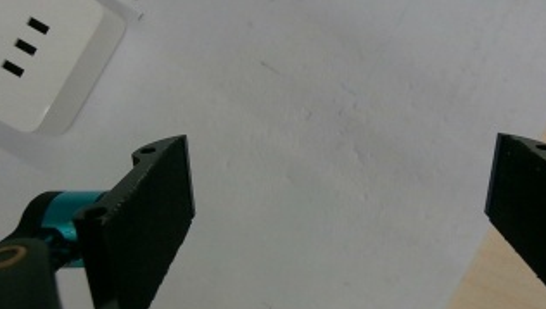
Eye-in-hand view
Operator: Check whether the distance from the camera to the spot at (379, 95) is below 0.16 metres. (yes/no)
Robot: No
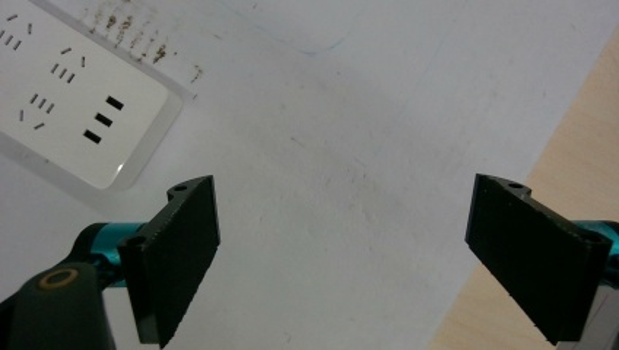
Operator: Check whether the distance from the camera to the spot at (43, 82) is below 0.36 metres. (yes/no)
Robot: Yes
